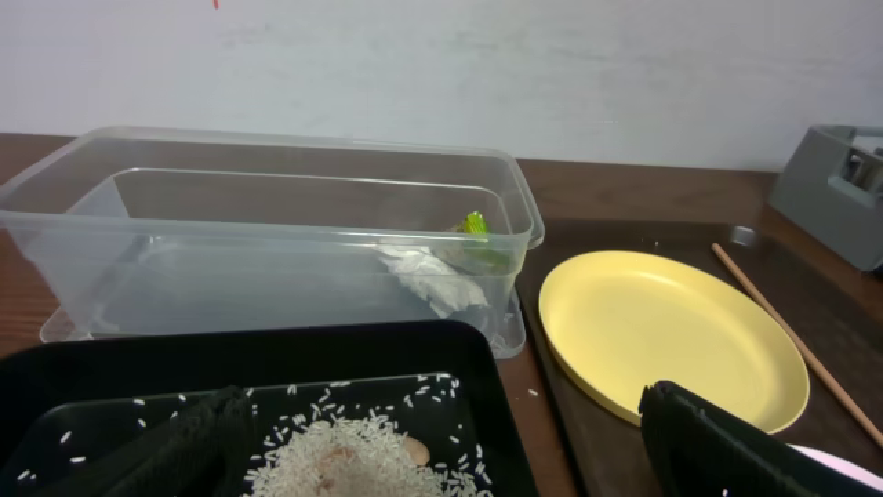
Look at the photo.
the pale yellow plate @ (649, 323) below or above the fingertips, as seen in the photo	above
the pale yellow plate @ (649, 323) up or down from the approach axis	down
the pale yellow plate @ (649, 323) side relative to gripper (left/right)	right
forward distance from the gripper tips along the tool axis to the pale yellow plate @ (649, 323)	21.9 centimeters
